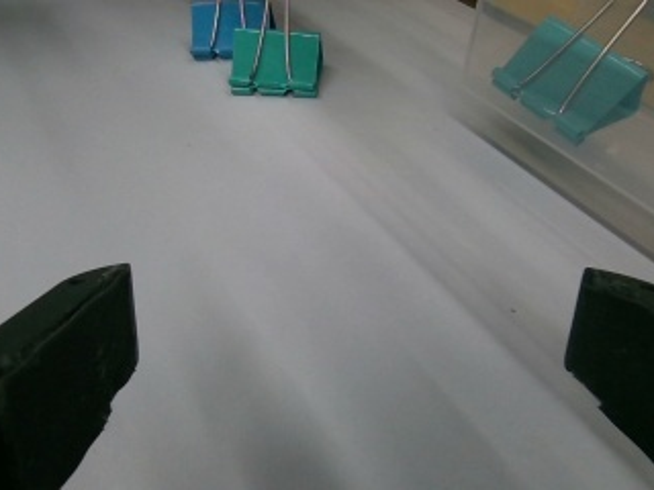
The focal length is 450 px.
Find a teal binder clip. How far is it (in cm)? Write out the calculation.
Position in the image: (278, 62)
Opposite edges: (235, 47), (322, 49)
Size in pixels = √((322 − 235)² + (49 − 47)²) = 87 px
Actual size ≈ 4.1 cm
Distance = focal length × actual size / size in pixels = 450 × 4.1 / 87 = 21.2 cm
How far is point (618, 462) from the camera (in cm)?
11.2
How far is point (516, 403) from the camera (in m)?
0.122
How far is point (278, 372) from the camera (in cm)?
13.1
